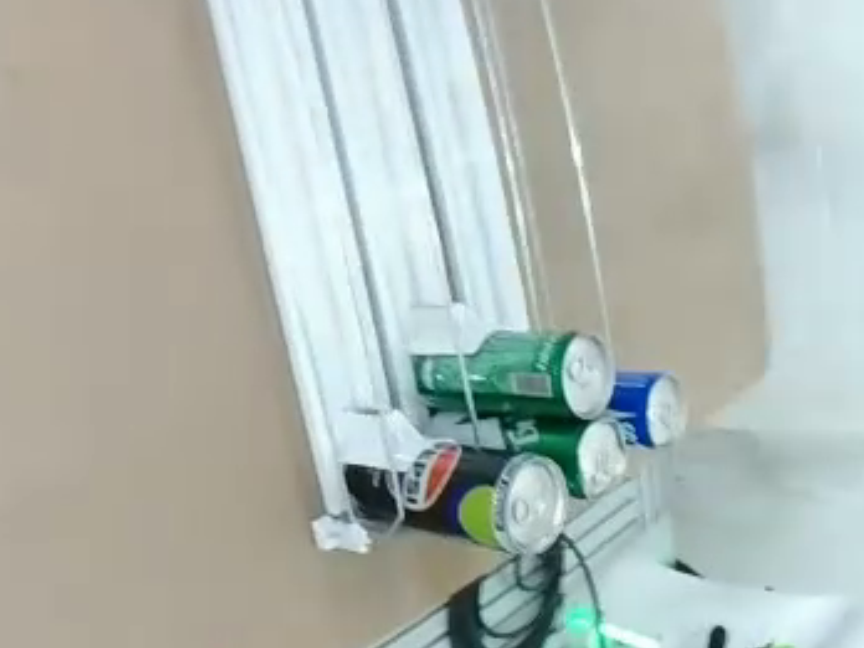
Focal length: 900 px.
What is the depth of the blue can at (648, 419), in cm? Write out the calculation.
Physical span ≈ 4.7 cm
Endpoints: (648, 373), (648, 445)
Span in pixels = 445 − 373 = 72 px
Depth = focal length × physical span / span in pixels = 900 × 4.7 / 72 = 58.8 cm
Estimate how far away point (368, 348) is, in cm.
57.3
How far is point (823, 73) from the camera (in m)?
1.509
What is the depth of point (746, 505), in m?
2.001
